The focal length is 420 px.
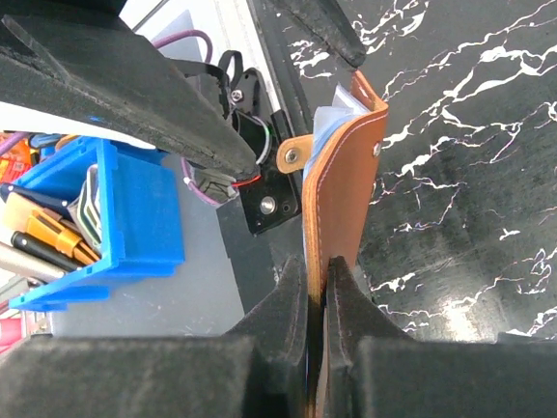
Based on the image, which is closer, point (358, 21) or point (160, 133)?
point (160, 133)

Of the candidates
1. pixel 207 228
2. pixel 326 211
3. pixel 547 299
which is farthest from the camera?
pixel 207 228

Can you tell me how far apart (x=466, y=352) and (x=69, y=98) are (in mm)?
115

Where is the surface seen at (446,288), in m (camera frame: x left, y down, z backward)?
(-0.145, 0.068, -0.346)

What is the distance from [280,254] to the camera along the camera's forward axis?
0.457m

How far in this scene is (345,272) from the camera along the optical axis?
0.121 m

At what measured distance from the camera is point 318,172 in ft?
0.329

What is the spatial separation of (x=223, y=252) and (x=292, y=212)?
0.106m

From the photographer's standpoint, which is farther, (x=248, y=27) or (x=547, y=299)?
(x=248, y=27)

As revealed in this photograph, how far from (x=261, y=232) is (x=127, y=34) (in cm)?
34.1

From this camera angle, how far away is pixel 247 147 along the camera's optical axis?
14.4 centimetres

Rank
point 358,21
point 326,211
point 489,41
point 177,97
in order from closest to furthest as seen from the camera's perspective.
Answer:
1. point 326,211
2. point 177,97
3. point 489,41
4. point 358,21

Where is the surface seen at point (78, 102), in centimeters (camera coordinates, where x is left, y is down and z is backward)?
(5.2, -2.8, -11.5)

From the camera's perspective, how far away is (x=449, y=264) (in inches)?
13.69

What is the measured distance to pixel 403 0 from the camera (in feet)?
1.356

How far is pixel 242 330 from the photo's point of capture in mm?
82

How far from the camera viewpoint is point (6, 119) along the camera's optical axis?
0.402ft

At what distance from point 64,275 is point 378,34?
0.427 metres

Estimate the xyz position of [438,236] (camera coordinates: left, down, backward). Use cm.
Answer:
(-14.2, 2.4, -35.7)

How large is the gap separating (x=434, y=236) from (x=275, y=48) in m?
0.299

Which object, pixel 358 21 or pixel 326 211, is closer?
pixel 326 211

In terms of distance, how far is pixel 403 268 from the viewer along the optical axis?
0.371 meters

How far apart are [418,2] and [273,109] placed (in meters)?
0.193
